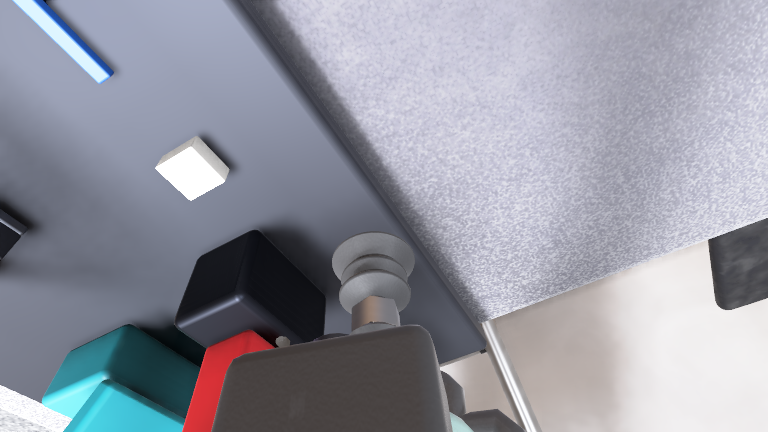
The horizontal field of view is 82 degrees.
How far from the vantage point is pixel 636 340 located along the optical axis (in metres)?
1.63

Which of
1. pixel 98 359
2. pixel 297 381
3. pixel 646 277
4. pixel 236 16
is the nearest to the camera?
pixel 297 381

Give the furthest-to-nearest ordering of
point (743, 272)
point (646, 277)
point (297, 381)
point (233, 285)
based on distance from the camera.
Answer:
point (646, 277) → point (743, 272) → point (233, 285) → point (297, 381)

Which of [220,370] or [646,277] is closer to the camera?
[220,370]

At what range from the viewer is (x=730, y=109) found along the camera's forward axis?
1.545ft

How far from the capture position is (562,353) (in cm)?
173.5

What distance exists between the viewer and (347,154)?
44.0 cm

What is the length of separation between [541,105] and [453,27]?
12.6cm

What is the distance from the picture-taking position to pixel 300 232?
496mm

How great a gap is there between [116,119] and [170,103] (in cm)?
5.4

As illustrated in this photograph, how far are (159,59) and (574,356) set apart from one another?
1.75 metres

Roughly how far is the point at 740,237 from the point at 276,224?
107.7cm

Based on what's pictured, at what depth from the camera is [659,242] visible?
592 mm

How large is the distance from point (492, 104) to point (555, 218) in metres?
0.19

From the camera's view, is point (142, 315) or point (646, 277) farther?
point (646, 277)

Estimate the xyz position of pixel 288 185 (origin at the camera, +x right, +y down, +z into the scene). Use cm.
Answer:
(-9.7, -3.1, 45.5)

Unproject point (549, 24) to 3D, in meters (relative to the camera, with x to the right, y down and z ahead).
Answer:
(0.151, -0.174, 0.406)

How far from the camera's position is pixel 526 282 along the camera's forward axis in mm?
629

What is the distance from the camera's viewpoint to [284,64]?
38.3cm

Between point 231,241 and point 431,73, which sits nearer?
point 431,73

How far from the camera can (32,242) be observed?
48.5 cm

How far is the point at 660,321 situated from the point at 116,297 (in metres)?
1.75

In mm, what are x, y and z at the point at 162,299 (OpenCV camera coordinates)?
(-275, 104, 553)
